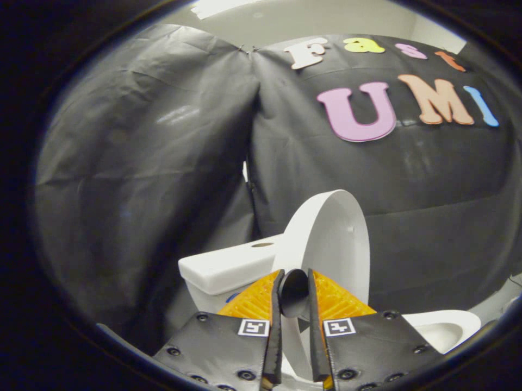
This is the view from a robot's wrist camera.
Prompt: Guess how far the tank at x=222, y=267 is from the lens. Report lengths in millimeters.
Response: That's 191 millimeters.

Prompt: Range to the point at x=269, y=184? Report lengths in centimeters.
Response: The depth is 68.3 centimeters.

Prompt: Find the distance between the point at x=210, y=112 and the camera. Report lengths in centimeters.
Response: 58.1 centimeters or so.

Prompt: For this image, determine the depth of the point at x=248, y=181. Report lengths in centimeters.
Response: The camera is 70.4 centimeters from the point at x=248, y=181.

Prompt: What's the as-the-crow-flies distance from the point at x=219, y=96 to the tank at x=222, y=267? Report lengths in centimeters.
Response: It's about 72.3 centimeters.

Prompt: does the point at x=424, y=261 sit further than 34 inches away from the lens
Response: No

